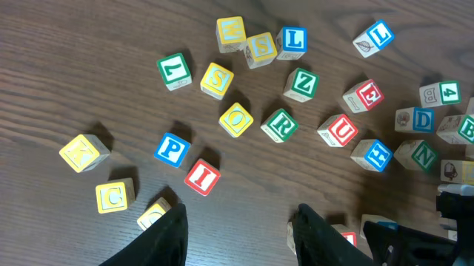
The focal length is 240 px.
Do we move right or left to line up with the red-bordered cube @ column 203, row 176?
That's left.
From where this photo was taken, how far away is the red-bordered cube @ column 203, row 176?
I'd say 26.6 cm.
